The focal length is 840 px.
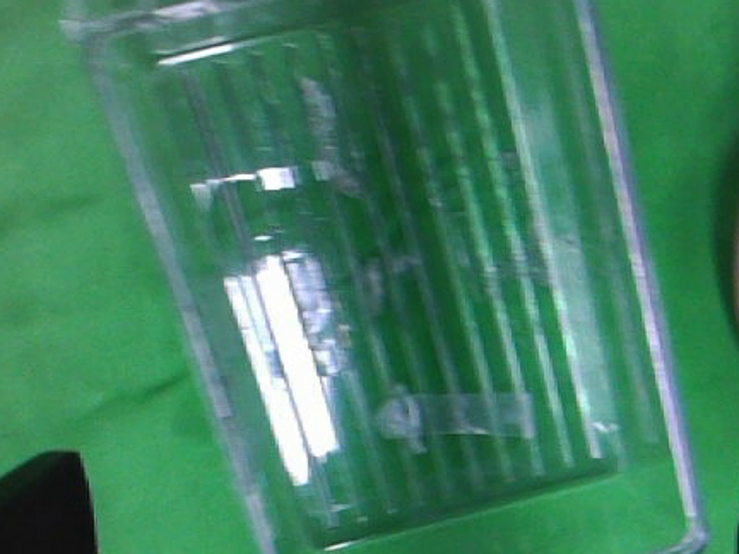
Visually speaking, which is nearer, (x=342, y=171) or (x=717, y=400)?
(x=342, y=171)

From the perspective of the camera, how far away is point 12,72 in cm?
26.7

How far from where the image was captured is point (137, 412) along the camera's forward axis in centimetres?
29.1

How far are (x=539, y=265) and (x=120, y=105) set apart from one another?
14.5 cm

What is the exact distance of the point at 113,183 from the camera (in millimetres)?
275

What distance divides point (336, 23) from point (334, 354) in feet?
0.356

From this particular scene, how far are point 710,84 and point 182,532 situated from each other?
0.774 feet

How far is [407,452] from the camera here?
297 mm

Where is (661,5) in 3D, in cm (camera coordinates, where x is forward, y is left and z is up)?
(26.9, -9.4, 8.7)

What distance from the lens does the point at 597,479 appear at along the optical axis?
0.302 metres

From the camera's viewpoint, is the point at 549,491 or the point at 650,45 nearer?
the point at 650,45

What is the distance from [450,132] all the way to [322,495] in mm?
134

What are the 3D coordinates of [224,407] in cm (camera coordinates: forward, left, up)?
(29.2, 4.9, -4.5)

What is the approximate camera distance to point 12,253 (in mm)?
279

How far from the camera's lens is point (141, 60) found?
0.876ft

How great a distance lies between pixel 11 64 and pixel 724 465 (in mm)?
276

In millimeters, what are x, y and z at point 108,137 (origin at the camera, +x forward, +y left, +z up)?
(272, 82, 44)

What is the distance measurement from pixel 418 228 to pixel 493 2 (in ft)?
0.247

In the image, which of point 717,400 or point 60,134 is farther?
point 717,400

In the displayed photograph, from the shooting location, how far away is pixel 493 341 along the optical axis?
0.290 meters

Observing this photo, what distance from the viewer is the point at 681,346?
0.293m
